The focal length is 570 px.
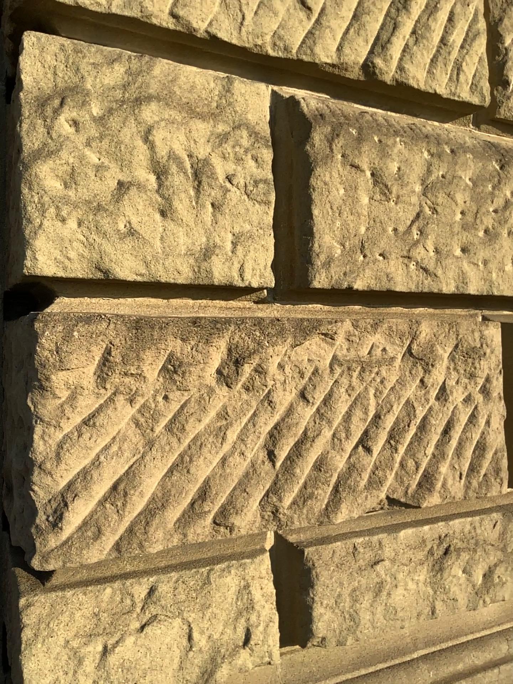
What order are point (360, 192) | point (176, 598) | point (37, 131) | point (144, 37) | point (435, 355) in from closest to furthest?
point (37, 131), point (176, 598), point (144, 37), point (360, 192), point (435, 355)

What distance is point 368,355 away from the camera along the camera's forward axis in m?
1.28

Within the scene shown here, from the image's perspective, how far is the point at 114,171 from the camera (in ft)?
3.43

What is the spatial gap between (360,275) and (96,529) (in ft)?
2.48

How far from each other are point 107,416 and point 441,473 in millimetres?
813

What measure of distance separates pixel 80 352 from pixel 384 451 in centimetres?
71

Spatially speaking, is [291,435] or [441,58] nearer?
[291,435]

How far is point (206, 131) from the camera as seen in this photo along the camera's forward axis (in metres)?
1.14

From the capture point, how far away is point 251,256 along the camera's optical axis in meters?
1.17

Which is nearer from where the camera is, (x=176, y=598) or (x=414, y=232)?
(x=176, y=598)

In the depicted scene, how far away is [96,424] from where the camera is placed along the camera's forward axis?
1.01m

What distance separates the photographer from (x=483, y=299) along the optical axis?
4.71ft

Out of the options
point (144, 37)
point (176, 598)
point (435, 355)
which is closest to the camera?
point (176, 598)

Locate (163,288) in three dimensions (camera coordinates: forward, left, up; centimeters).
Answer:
(117, 19, 10)

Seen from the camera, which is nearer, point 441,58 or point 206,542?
point 206,542

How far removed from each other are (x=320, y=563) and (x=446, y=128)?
43.2 inches

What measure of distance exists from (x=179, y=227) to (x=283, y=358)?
13.4 inches

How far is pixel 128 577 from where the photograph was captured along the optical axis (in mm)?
1077

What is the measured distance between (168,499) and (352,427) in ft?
1.44

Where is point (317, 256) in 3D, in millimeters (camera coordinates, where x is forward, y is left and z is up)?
(1239, -137, 171)

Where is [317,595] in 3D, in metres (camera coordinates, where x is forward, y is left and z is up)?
(1.23, -0.14, -0.57)

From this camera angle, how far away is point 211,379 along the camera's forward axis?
43.8 inches

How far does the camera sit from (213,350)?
111cm
